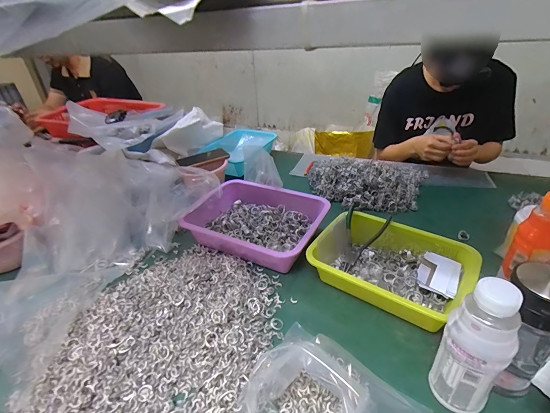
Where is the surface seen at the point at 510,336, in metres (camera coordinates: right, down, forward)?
(0.245, 0.135, 0.314)

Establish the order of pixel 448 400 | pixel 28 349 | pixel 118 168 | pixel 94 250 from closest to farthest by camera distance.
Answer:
pixel 448 400 → pixel 28 349 → pixel 94 250 → pixel 118 168

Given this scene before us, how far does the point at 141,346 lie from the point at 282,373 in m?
0.25

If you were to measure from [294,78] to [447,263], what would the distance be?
1591 mm

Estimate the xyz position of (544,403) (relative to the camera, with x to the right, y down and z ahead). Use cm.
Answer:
(35.5, 26.0, 39.7)

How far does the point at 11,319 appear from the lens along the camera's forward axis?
1.799 ft

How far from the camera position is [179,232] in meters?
0.76

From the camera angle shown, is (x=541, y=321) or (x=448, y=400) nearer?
(x=541, y=321)

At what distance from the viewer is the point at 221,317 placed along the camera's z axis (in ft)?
1.63

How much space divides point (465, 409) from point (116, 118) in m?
1.06

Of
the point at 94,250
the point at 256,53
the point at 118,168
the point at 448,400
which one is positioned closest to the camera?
the point at 448,400

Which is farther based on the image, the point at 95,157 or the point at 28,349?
the point at 95,157

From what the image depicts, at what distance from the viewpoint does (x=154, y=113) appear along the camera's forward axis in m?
1.07

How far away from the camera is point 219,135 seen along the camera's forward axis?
107.4 cm

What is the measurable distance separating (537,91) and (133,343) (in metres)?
1.91

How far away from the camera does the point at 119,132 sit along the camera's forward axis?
898mm

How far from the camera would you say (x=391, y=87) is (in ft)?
3.28

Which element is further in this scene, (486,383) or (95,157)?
(95,157)

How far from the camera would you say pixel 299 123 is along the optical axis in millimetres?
1987

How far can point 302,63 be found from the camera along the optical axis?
178.1cm

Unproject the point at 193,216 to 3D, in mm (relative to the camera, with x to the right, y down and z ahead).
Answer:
(-211, 27, 776)

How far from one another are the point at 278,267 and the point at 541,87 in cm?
164.5

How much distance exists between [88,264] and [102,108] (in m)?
1.02
